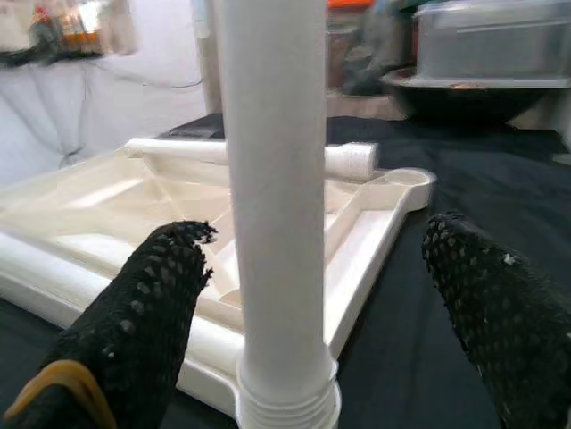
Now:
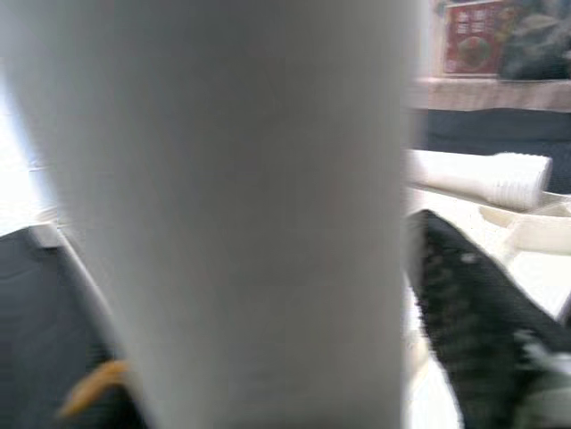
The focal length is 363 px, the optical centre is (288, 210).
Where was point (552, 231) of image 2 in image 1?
[379, 194]
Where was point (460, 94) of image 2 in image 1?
hidden
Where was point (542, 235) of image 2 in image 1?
[374, 196]
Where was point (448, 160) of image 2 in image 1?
hidden
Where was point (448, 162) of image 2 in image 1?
hidden
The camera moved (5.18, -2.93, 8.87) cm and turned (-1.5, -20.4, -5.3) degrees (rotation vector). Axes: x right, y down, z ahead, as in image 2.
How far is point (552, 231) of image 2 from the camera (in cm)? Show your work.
Same point in image 1: (379, 194)
Lens distortion: small
With the camera's turn undone = (379, 194) rotated by (1.5, 20.4, 5.3) degrees = (539, 197)
Parallax in y = 197 - 231 = -34 px
Pixels from centre = 197 - 210 = -13 px
Depth = (focal length * move down - pixels from centre * move ahead) / parallax = (363 * (-2.93) - (-13) * 8.87) / (-34) = (-1063.59 - (-115.31)) / (-34) = -948.28 / (-34) = 27.9 cm
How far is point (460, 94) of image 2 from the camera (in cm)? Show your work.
Same point in image 1: hidden, so can't triangulate
Estimated depth: about 100.8 cm
